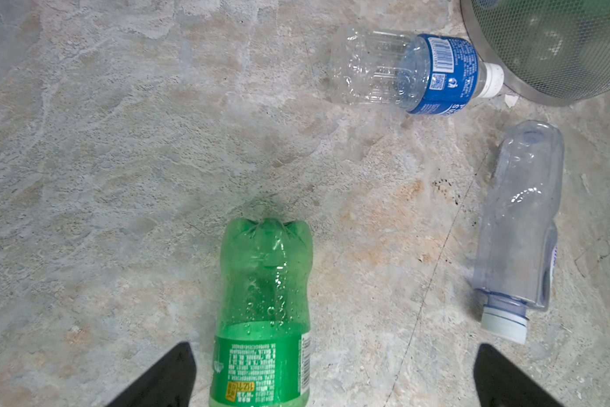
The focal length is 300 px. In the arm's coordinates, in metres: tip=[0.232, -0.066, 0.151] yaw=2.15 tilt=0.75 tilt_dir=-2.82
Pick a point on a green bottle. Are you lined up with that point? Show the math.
Green bottle: pixel (262, 303)
Where the gripper would land if lowered straight down: (296, 314)
Gap right in the image: about -0.022 m
Gap up in the image: about 0.007 m
Image right, in the arm's axes = (cos(yaw), sin(yaw)) = (cos(2.15), sin(2.15)) = (-0.547, 0.837)
Image up, in the arm's axes = (-sin(yaw), cos(yaw)) = (-0.837, -0.547)
Move = gap right * image right + gap up * image up = -0.022 * (-0.547, 0.837) + 0.007 * (-0.837, -0.547) = (0.006, -0.022) m
New position = tip + move = (0.232, -0.066) + (0.006, -0.022) = (0.238, -0.088) m
Length of the move = sqrt(0.006^2 + (-0.022)^2) = 0.023 m
Lined up (within 0.02 m)? 0.023 >= 0.02, so no
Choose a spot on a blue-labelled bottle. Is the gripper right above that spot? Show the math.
Blue-labelled bottle: pixel (411, 70)
Where the gripper would land if lowered straight down: (296, 314)
Gap right in the image: about 0.088 m
Gap up in the image: about 0.169 m
Image right, in the arm's axes = (cos(yaw), sin(yaw)) = (cos(2.15), sin(2.15)) = (-0.547, 0.837)
Image up, in the arm's axes = (-sin(yaw), cos(yaw)) = (-0.837, -0.547)
Move = gap right * image right + gap up * image up = 0.088 * (-0.547, 0.837) + 0.169 * (-0.837, -0.547) = (-0.190, -0.019) m
New position = tip + move = (0.232, -0.066) + (-0.190, -0.019) = (0.042, -0.085) m
Length of the move = sqrt((-0.190)^2 + (-0.019)^2) = 0.191 m
Lined up (within 0.02 m)? 0.191 >= 0.02, so no
